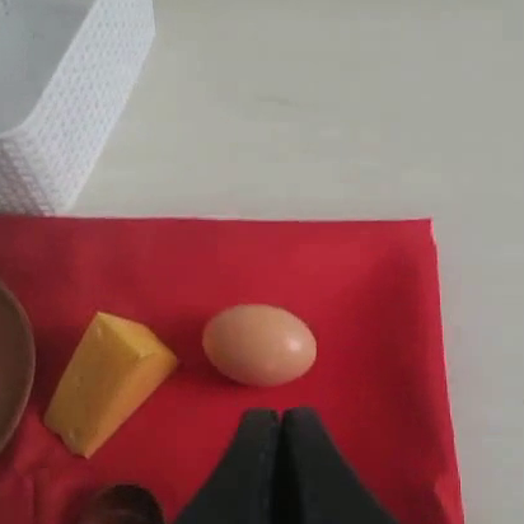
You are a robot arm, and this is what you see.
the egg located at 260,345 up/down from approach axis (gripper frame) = 63mm down
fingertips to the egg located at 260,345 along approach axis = 176mm
